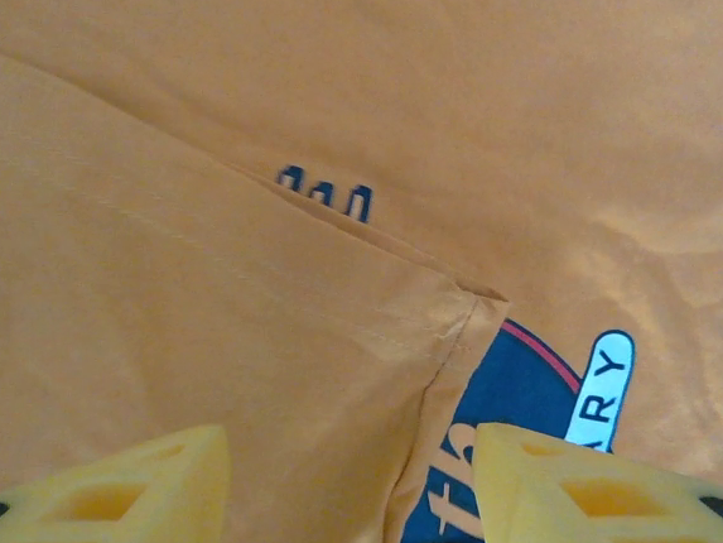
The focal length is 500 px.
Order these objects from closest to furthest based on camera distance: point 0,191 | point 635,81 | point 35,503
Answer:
point 35,503, point 0,191, point 635,81

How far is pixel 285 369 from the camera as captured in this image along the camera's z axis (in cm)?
13.7

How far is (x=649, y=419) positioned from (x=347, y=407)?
0.10 m

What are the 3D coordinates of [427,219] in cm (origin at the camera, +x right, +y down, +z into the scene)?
(1.8, -1.5, 14.0)

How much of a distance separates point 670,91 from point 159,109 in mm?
149

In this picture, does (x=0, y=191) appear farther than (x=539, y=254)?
No

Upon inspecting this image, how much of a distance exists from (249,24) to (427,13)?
47 millimetres

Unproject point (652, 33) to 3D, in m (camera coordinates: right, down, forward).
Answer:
(0.087, -0.071, 0.148)

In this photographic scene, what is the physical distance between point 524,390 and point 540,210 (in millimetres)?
55

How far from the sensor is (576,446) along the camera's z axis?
77 mm

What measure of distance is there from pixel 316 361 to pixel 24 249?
3.11 inches

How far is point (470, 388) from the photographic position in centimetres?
14.9

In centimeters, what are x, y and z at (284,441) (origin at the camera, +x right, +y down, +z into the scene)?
(-2.2, 4.8, 14.0)

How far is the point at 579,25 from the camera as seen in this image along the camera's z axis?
0.14 metres

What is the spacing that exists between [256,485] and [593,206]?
0.13m

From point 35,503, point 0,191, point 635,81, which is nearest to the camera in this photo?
point 35,503

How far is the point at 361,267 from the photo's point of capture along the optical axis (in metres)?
0.14

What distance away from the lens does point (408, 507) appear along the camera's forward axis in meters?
0.15

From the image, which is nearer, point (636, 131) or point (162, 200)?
point (162, 200)

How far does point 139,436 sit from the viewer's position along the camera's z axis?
0.429ft

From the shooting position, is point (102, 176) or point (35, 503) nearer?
point (35, 503)

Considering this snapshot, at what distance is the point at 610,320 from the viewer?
0.16 m

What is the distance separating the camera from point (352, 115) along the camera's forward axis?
13.1 centimetres
